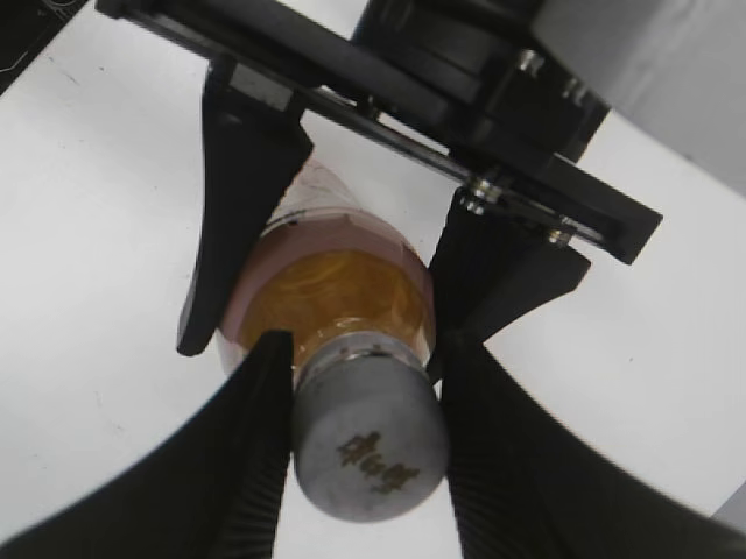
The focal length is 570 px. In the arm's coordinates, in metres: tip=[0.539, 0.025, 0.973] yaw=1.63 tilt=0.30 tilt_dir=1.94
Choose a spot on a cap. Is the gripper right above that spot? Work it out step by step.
Cap: at (371, 443)
Spot straight below the gripper: (370, 377)
Offset right in the picture ~ -0.006 m
Offset up in the picture ~ -0.001 m
Picture right, in the arm's axes = (cos(yaw), sin(yaw)) = (cos(1.63), sin(1.63)) = (-0.059, 0.998)
Picture up, in the arm's axes = (-sin(yaw), cos(yaw)) = (-0.998, -0.059)
Move = offset right * picture right + offset up * picture up = -0.006 * (-0.059, 0.998) + (-0.001) * (-0.998, -0.059) = (0.001, -0.006) m
Goal = tip + move = (0.539, 0.025) + (0.001, -0.006) = (0.540, 0.019) m
Distance to move = sqrt(0.001**2 + (-0.006)**2) = 0.006 m
Lined up (within 0.02 m)? 0.006 < 0.02, so yes
